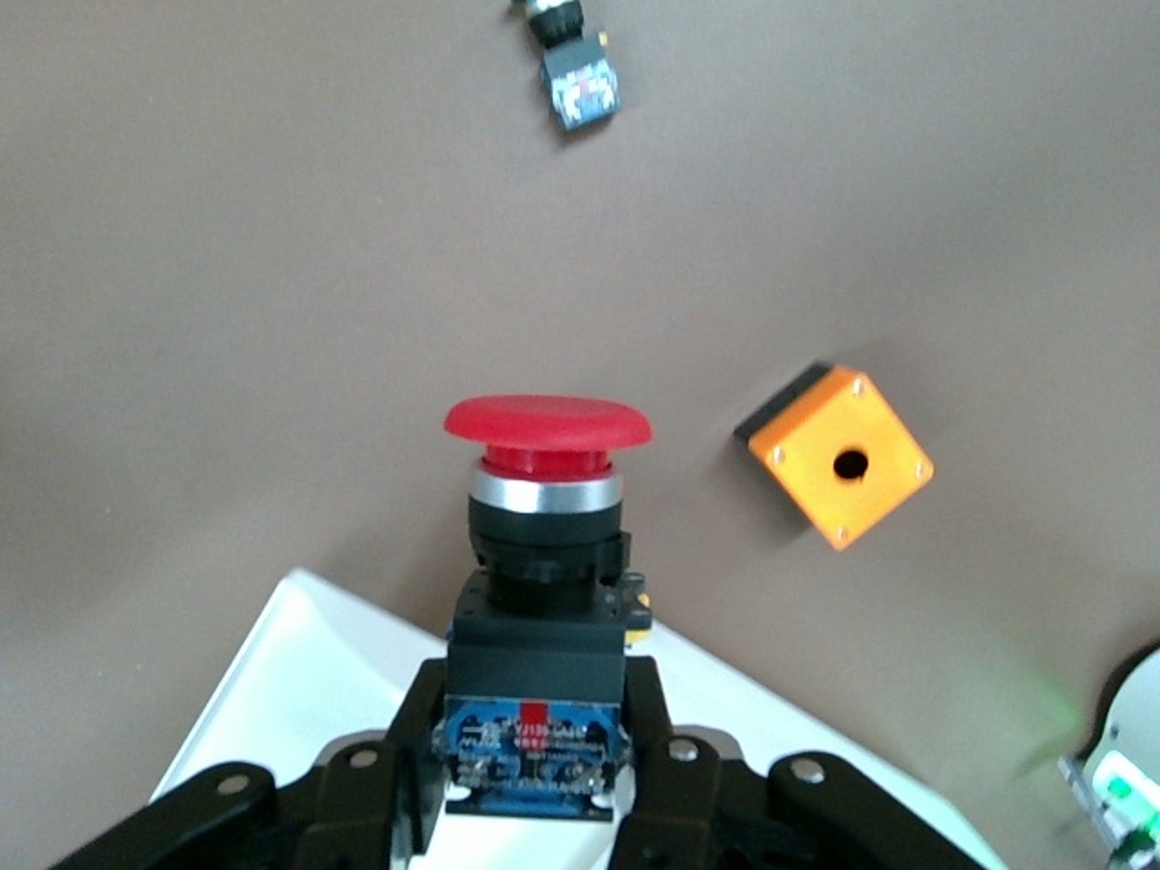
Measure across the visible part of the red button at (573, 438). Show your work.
True size ≈ 3.5 cm
Opposite edges: (464, 438), (649, 438)
Apparent size = 649 − 464 = 185 px
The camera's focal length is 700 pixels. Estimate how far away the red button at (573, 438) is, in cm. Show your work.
Distance = focal length × true size / apparent size = 700 × 3.5 / 185 = 13.2 cm
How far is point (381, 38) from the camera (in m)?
0.383
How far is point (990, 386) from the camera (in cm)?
46.3
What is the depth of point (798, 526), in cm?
47.6
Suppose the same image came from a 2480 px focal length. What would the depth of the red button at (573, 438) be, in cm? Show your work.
Distance = focal length × true size / apparent size = 2480 × 3.5 / 185 = 46.9 cm
